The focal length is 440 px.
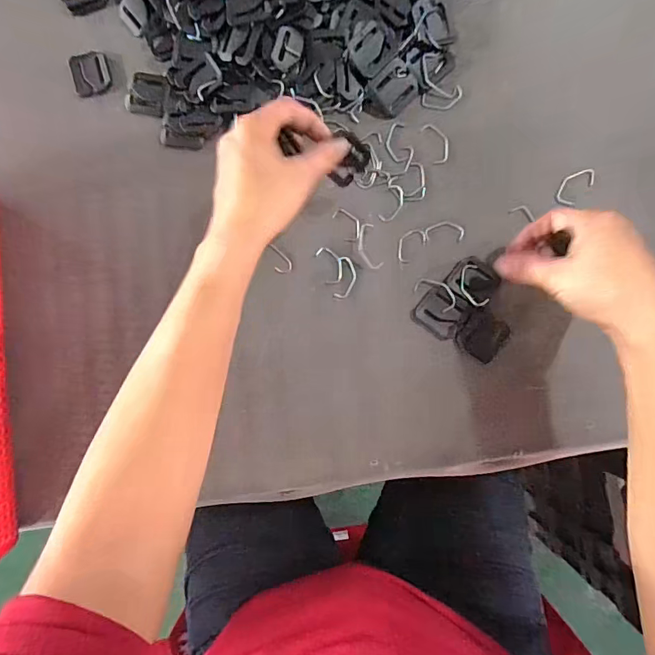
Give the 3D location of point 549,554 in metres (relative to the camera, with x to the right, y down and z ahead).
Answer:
(0.373, 0.385, 0.742)

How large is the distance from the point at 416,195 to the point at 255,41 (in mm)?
190

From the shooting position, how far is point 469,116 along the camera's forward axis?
40.2 centimetres

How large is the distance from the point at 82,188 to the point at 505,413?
41.9cm

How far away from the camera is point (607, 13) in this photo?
0.423 m

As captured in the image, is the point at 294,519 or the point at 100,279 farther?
the point at 294,519

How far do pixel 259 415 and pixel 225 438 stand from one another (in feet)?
0.114

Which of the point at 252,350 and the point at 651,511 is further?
the point at 252,350

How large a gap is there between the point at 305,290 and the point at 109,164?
212 millimetres

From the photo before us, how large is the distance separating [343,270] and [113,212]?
0.213 metres

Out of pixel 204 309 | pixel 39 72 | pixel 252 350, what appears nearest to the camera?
pixel 204 309

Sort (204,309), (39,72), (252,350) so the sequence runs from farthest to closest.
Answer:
(39,72), (252,350), (204,309)

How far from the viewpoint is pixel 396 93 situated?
1.308 feet

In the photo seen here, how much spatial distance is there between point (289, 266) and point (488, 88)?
231mm

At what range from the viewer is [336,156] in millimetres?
324

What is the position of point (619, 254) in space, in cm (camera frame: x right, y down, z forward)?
(17.9, -4.4, 28.5)

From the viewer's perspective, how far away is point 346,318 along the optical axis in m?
0.379

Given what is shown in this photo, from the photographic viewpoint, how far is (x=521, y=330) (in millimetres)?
376

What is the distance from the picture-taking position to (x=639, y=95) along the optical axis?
412 millimetres

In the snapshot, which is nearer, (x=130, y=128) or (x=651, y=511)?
(x=651, y=511)

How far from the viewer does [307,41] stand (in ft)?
1.317

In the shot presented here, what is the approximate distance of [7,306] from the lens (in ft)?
1.246

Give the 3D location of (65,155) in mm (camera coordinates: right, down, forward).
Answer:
(-237, -154, 401)
